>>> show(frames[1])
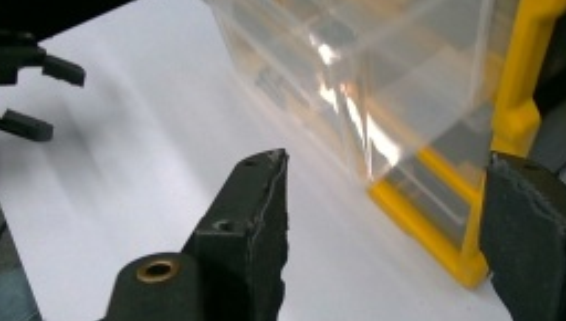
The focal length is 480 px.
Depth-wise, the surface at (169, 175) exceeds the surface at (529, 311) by 44.4 centimetres.
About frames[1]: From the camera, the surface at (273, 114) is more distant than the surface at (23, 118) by 7.6 centimetres.
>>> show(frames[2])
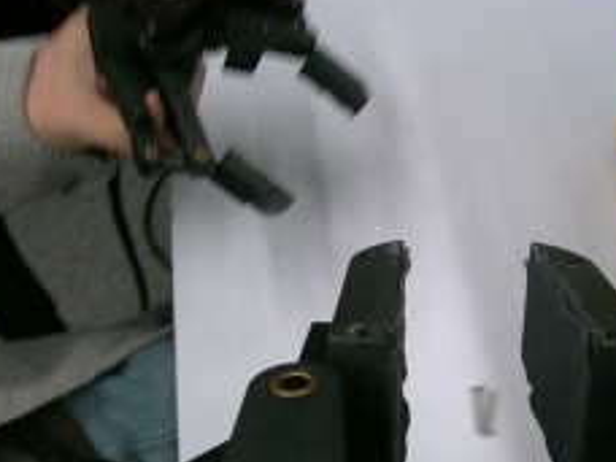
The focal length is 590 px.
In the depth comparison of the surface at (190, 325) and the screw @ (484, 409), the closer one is the screw @ (484, 409).
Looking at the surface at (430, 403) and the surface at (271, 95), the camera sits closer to the surface at (430, 403).
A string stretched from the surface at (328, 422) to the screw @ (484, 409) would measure 27.2 centimetres.
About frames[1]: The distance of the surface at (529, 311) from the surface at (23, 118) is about 48.9 centimetres.
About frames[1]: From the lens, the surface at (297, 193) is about 47.4 centimetres away.
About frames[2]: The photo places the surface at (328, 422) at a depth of 6.1 centimetres.
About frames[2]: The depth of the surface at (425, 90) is 43.5 centimetres.
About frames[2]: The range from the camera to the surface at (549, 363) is 8.4 centimetres.
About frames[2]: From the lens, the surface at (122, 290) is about 109.1 centimetres away.
